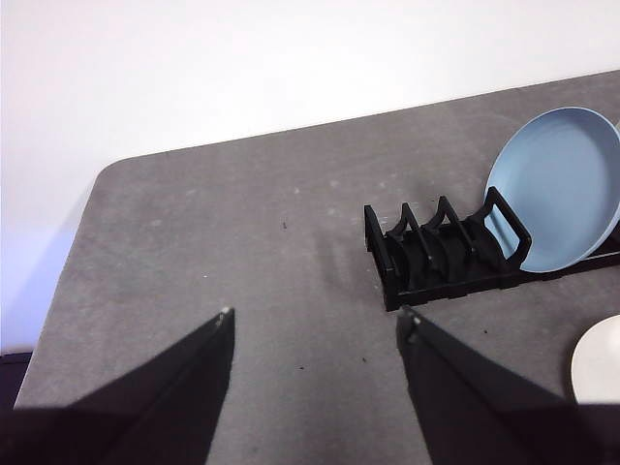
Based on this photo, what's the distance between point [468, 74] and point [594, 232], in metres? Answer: 0.503 m
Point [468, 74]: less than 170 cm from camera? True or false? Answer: True
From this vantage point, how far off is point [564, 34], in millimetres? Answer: 837 mm
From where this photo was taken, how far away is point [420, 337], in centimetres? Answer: 10.9 cm
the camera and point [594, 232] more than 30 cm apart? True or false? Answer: True
